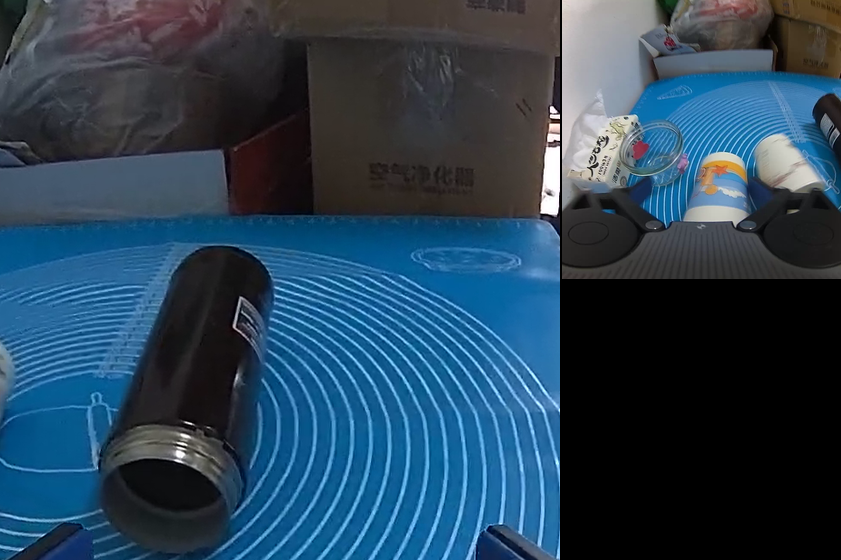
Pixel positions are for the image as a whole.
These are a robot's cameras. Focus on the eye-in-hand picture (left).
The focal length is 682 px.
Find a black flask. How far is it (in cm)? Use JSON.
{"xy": [198, 394], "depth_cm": 28.8}
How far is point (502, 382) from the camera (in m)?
0.384
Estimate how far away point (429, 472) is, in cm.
32.3
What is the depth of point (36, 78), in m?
0.651
